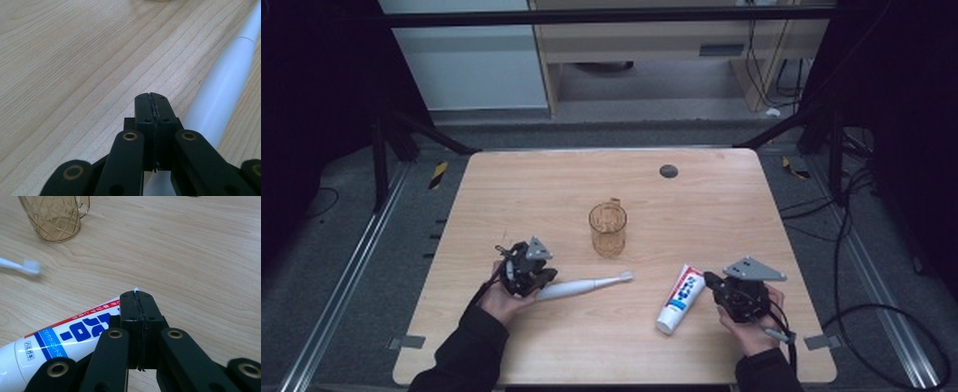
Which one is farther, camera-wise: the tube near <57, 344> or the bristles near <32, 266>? bristles
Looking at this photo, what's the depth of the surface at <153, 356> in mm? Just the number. 81
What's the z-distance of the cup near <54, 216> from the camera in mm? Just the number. 234
